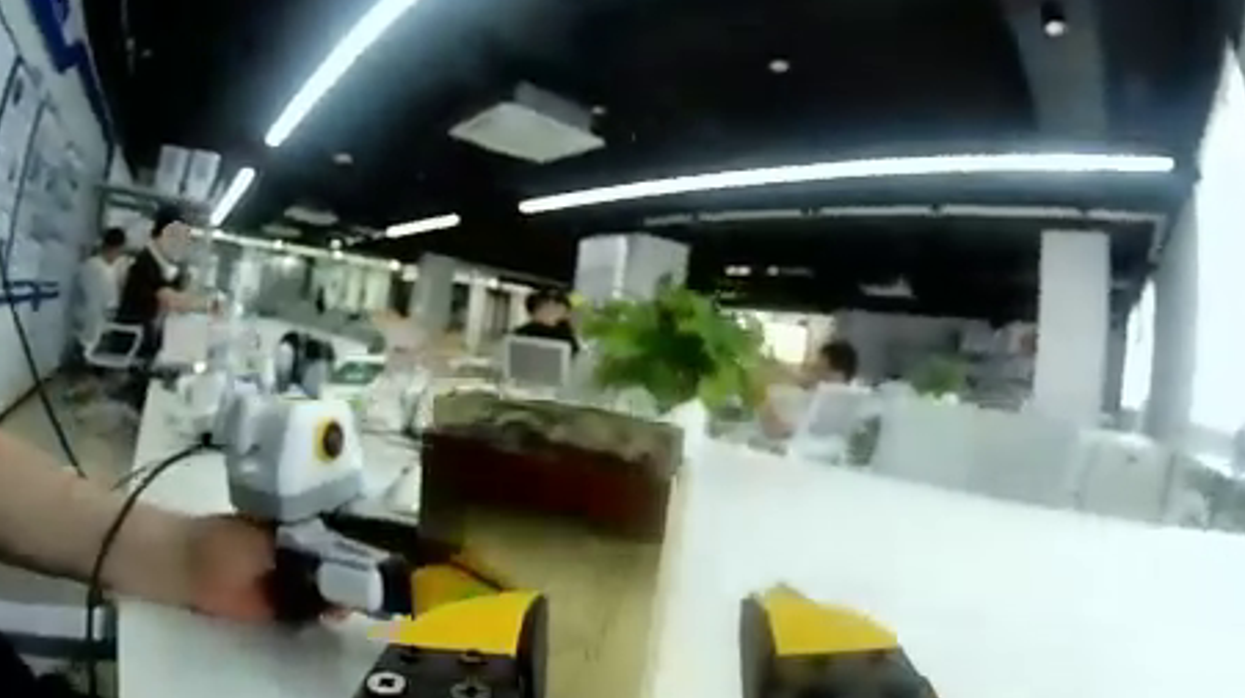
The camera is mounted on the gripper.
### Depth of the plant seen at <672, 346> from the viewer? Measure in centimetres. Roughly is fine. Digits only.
100

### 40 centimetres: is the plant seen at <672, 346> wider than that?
no

